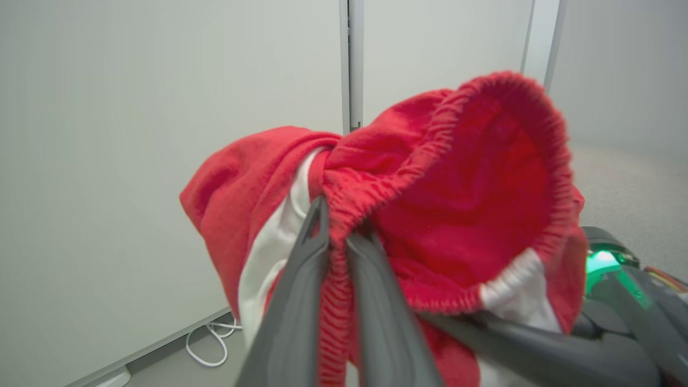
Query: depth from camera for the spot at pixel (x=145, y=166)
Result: Maybe 50.7 cm.
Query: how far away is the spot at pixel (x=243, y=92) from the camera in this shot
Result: 57.8 cm.
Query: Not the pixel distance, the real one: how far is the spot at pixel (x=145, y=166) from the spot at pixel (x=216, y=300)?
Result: Best guess: 38.8 cm.
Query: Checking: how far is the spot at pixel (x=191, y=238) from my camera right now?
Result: 59.9 cm or so.
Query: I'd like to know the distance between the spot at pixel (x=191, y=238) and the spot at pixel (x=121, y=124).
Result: Roughly 27.3 cm.
